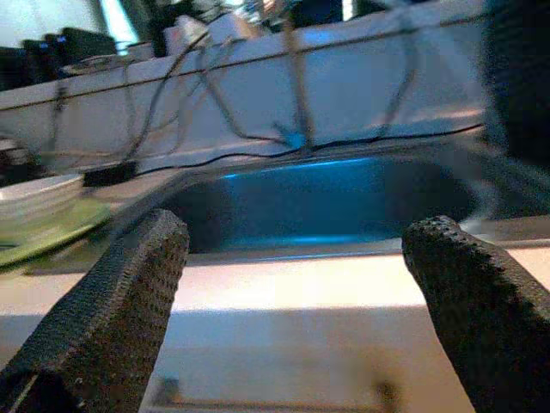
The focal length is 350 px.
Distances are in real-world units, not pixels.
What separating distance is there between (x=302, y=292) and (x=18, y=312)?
24.5 cm

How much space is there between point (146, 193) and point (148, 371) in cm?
60.5

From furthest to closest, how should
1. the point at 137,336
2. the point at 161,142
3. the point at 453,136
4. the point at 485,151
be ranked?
the point at 161,142 > the point at 453,136 > the point at 485,151 > the point at 137,336

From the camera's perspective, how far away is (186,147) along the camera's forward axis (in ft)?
2.576

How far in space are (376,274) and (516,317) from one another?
0.196 meters

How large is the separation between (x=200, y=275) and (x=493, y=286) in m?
0.258

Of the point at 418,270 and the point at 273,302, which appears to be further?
the point at 273,302

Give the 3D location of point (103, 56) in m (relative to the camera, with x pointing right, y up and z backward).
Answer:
(-0.344, 0.292, -0.695)

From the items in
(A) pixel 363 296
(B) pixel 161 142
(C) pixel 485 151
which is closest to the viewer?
(A) pixel 363 296

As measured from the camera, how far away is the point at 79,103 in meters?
0.789

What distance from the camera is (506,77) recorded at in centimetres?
45.4

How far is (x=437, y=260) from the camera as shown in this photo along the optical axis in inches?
3.36

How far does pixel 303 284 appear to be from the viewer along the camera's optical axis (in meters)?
0.257

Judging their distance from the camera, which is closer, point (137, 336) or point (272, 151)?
point (137, 336)

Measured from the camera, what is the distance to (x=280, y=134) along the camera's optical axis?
0.721 metres

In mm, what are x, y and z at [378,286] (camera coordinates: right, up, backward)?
(73, -60, -238)

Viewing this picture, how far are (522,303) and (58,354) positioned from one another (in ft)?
0.252

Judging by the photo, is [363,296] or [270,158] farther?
[270,158]

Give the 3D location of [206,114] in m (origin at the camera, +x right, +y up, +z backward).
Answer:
(-0.144, 0.185, -0.741)

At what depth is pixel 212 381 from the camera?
10.74 inches

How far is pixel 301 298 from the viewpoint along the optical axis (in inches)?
9.46

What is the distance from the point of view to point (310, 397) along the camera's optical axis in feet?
0.852

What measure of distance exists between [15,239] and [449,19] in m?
0.743
